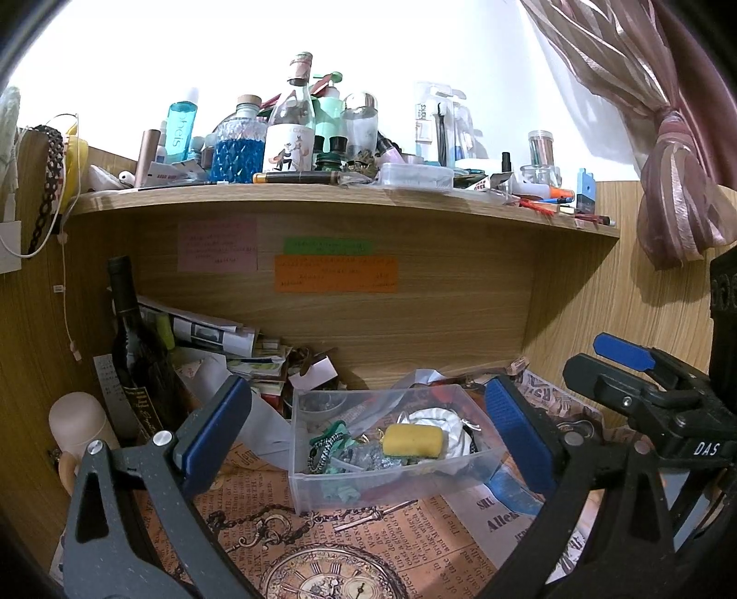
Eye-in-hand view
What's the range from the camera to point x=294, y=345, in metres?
Around 0.480m.
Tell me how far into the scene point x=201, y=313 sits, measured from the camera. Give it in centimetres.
Depth: 43.0cm.
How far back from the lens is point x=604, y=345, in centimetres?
It's about 16.8cm away.
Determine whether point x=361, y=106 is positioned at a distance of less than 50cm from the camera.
yes
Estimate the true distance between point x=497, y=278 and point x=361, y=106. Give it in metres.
Close to 0.408m.
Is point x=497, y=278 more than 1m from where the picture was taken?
no
